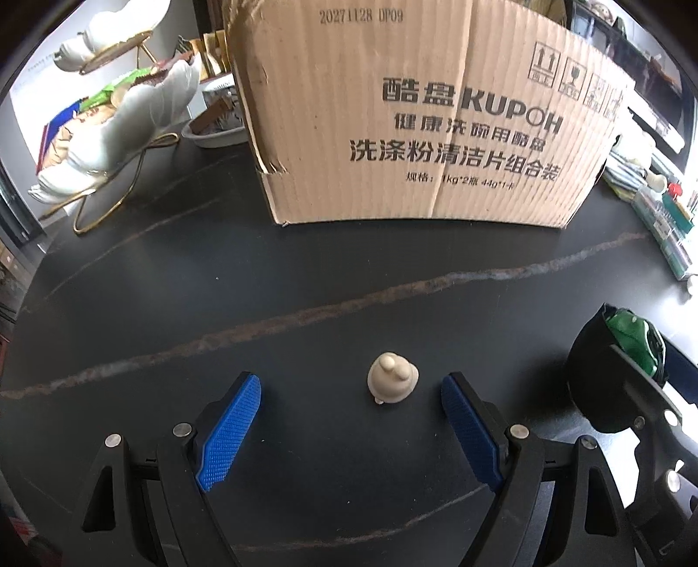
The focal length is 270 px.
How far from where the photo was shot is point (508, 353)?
0.401 feet

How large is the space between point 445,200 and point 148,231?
9.55 inches

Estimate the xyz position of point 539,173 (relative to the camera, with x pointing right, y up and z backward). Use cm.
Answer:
(12.0, 8.2, -12.4)

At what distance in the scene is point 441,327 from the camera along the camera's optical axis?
5.20 inches

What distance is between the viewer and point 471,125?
104 mm

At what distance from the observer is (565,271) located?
0.482 feet

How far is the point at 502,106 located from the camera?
9.0 cm

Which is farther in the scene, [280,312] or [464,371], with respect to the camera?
[280,312]

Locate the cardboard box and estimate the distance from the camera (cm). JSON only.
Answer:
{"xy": [428, 131], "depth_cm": 11.0}

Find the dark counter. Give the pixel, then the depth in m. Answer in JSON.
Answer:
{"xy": [306, 271], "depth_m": 0.153}

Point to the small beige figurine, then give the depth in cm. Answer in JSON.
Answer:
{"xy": [393, 380], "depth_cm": 9.3}

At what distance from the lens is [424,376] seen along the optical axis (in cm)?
12.0

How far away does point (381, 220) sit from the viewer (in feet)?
0.562

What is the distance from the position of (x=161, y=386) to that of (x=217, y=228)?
118 mm

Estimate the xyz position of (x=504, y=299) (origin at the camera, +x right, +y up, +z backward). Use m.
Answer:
(0.090, 0.002, -0.138)

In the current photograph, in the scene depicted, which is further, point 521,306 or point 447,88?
point 521,306

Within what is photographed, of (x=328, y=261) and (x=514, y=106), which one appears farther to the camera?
(x=328, y=261)

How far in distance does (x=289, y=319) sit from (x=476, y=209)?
0.137m

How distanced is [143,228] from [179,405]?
0.583 feet

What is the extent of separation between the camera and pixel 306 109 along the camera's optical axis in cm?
9.9
